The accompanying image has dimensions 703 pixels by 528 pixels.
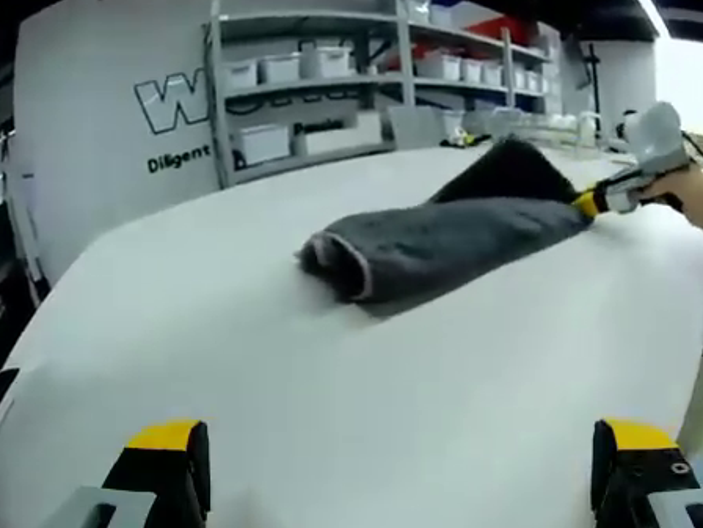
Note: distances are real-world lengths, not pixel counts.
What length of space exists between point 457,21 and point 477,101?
3.857 feet

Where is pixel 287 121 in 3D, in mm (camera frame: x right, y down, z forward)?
(-582, -1231, 2693)

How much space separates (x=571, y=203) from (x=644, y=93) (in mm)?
6309

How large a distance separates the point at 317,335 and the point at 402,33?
287.0 centimetres

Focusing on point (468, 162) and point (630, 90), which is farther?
point (630, 90)

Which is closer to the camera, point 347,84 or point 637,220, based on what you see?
point 637,220

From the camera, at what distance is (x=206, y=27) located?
2057 mm

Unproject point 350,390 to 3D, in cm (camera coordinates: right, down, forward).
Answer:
(-0.2, 7.0, 17.5)

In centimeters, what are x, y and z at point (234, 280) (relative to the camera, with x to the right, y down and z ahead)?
(-12.6, 1.6, 34.1)

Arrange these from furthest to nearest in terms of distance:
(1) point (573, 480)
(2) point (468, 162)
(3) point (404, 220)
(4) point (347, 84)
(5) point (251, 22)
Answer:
(4) point (347, 84), (5) point (251, 22), (2) point (468, 162), (3) point (404, 220), (1) point (573, 480)

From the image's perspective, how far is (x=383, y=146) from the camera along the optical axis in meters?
2.612

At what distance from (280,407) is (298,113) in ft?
9.640

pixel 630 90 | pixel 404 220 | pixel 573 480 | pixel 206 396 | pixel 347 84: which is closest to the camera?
pixel 573 480

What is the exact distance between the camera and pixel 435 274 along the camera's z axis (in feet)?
0.832

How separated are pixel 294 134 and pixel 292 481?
9.657 ft

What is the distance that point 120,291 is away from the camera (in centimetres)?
37.7

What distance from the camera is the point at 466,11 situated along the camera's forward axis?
3.354 meters

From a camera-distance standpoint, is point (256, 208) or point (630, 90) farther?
point (630, 90)

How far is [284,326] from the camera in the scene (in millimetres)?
246

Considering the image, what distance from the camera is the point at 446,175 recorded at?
2.353 ft

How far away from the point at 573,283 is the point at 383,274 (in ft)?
0.529

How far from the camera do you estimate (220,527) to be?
0.338 feet

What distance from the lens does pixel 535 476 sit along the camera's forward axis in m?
0.103
